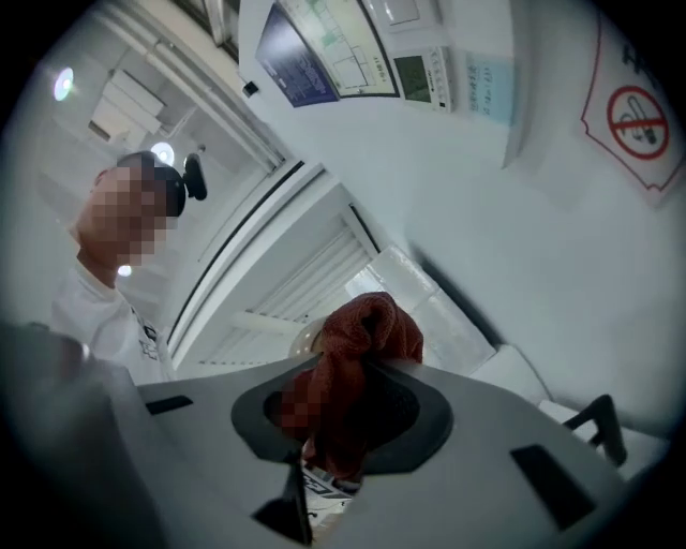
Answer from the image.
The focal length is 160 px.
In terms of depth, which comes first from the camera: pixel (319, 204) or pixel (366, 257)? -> pixel (319, 204)
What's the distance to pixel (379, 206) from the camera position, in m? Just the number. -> 0.85
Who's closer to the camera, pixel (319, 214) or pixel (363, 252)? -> pixel (319, 214)
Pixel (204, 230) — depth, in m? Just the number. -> 2.97
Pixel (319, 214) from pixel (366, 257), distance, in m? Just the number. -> 1.37
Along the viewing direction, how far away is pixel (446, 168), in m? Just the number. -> 0.27
